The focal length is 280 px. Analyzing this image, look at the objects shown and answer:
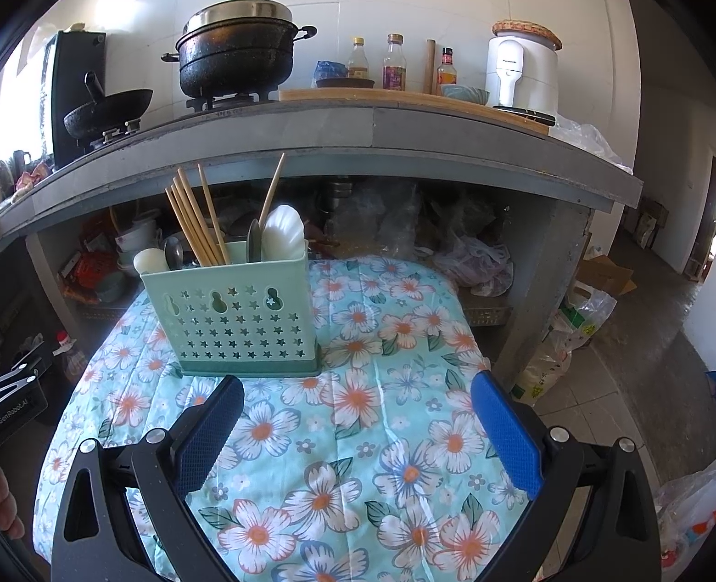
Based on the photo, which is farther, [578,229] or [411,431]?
[578,229]

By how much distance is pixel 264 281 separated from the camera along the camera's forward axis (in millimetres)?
247

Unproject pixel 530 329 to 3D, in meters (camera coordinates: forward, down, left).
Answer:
(0.637, 0.097, -0.453)

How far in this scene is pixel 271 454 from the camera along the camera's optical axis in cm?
22.1

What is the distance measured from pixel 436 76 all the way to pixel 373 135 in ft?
2.027

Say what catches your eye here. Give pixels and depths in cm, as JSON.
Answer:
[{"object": "metal spoon", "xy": [173, 251], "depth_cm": 29.5}, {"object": "floral-covered table", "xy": [358, 454], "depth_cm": 23.0}]

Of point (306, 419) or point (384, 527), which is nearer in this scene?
point (384, 527)

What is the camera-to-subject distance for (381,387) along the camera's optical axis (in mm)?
293

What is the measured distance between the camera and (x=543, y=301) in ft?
1.920

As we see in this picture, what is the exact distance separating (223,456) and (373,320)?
0.251 m

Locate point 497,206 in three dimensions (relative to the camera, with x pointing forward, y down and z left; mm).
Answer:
(634, -217, -355)

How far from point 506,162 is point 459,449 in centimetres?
38.8

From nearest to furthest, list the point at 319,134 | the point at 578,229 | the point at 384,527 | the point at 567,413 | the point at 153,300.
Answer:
the point at 384,527 → the point at 153,300 → the point at 319,134 → the point at 578,229 → the point at 567,413

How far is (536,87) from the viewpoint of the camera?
0.491 metres

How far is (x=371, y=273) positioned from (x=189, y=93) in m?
0.578

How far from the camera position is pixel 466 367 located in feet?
1.070

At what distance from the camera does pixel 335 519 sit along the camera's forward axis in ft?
0.578

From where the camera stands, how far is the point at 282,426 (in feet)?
0.804
